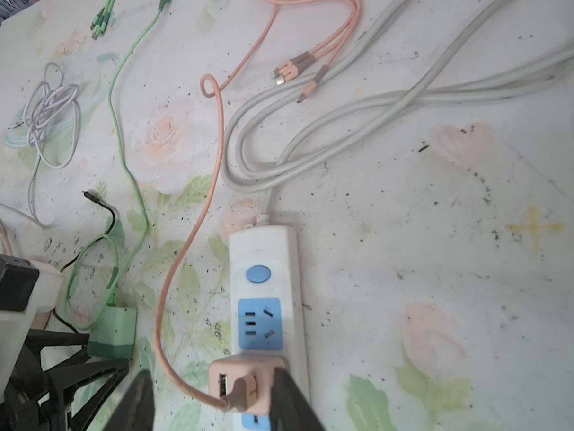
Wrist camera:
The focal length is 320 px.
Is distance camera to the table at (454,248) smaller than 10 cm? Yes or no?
No
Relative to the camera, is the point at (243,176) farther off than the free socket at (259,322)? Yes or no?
Yes
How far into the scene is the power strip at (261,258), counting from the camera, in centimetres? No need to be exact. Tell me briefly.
Along the camera's viewing axis, the power strip at (261,258) is 25 cm out.
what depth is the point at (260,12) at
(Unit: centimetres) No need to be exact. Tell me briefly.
Relative to the camera, the point at (260,12) sits at a depth of 35 cm.
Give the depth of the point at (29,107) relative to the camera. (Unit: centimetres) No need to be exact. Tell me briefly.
In camera coordinates, the point at (29,107) has a depth of 46 cm.
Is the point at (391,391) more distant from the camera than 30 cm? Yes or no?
No
